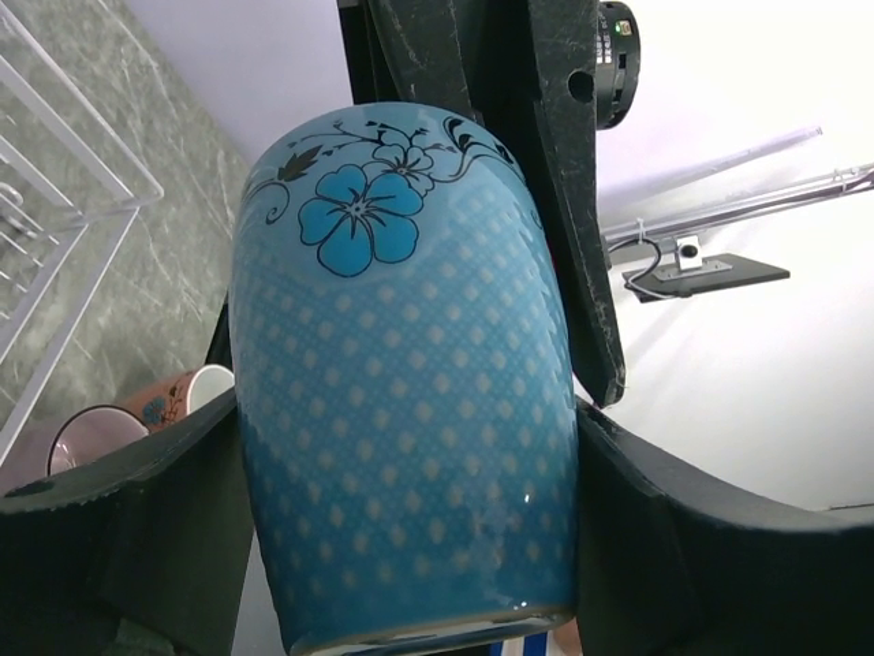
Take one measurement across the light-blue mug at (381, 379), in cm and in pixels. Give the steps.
True size ≈ 6.6 cm
Edges: (237, 396), (568, 358)
Apparent size = sqrt((568 - 237)^2 + (396 - 358)^2) = 333 px
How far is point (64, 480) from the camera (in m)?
0.078
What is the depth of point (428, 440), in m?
0.089
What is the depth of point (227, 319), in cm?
66.8
